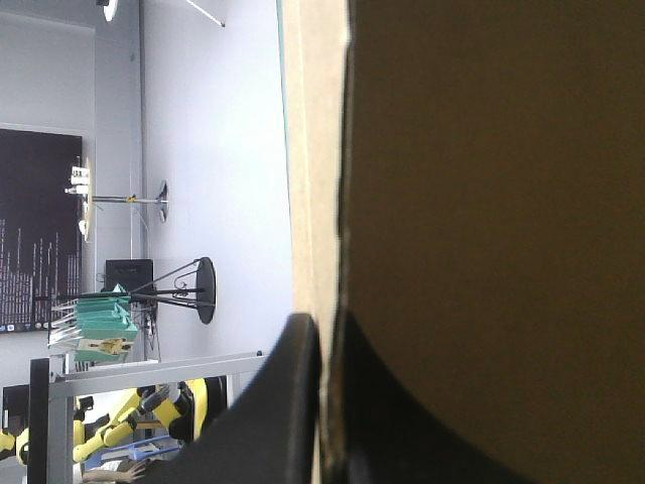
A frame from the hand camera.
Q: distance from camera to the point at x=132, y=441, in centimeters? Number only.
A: 236.0
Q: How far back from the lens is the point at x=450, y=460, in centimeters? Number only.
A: 6.2
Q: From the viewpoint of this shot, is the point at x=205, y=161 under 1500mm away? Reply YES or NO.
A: NO
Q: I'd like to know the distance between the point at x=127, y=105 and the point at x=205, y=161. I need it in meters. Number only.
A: 1.378
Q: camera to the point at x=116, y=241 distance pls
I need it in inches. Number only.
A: 150.8
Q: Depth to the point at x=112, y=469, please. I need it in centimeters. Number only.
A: 221.9
